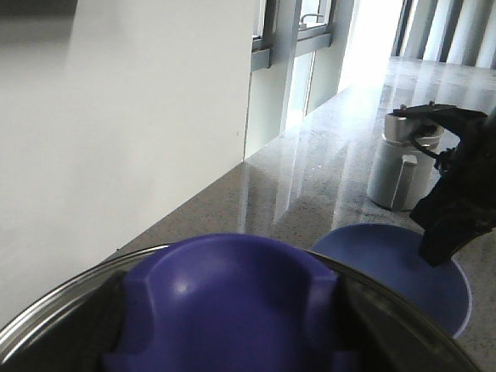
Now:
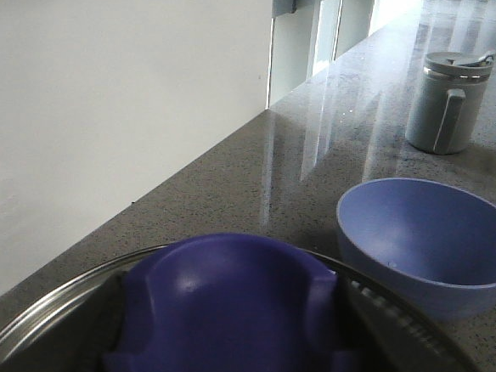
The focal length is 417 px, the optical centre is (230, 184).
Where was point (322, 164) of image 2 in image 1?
[292, 216]
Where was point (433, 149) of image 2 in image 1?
[391, 207]
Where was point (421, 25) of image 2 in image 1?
[385, 86]
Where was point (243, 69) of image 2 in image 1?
[223, 127]
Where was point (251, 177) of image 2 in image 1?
[228, 228]
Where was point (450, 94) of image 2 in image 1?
[404, 160]
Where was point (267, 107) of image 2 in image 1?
[244, 159]
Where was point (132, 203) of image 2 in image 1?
[117, 250]
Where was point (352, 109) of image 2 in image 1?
[320, 165]
